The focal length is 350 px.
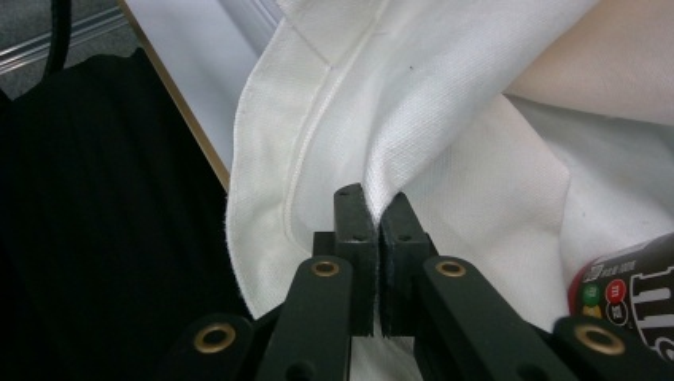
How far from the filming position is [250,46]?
8.15 inches

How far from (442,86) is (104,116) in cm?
25.3

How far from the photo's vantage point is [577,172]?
6.74 inches

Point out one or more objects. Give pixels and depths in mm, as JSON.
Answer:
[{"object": "tub", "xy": [627, 291], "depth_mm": 117}]

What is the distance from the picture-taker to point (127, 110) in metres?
0.25

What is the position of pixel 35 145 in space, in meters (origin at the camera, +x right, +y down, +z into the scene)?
(-0.211, -0.033, 0.241)

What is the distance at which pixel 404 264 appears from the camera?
0.08 metres

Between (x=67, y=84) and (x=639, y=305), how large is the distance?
358 millimetres

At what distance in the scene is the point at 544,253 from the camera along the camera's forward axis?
134mm

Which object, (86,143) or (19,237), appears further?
(86,143)

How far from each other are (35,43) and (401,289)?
1.50 meters

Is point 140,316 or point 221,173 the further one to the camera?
point 140,316

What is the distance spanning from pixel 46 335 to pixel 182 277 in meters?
0.07

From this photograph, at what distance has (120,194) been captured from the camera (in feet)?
0.75

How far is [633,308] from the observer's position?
0.11m

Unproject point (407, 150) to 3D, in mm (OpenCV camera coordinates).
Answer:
(20, -12, 97)

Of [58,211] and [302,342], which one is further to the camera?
[58,211]

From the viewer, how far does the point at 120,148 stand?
24.1cm
